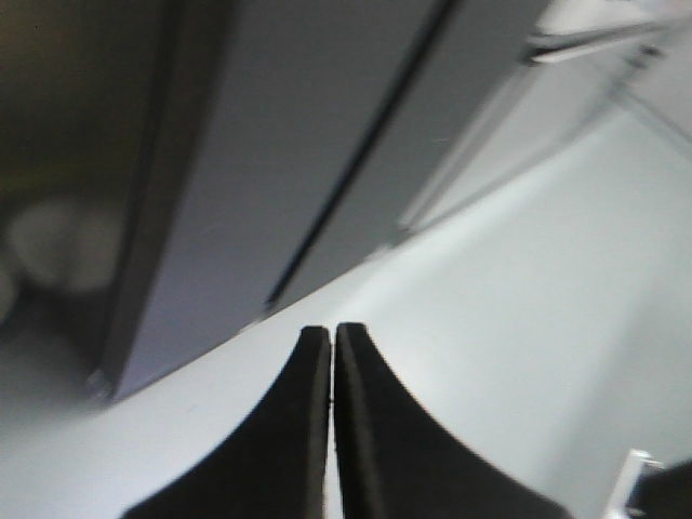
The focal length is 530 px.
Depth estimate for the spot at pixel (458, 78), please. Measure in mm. roughly 902 mm
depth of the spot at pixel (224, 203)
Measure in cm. roughly 66.5 cm
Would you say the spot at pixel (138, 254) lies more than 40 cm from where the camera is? yes
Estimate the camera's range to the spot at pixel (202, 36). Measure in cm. roughly 49.3 cm
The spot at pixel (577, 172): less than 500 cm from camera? yes
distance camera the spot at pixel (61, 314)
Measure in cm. roughly 108.2 cm
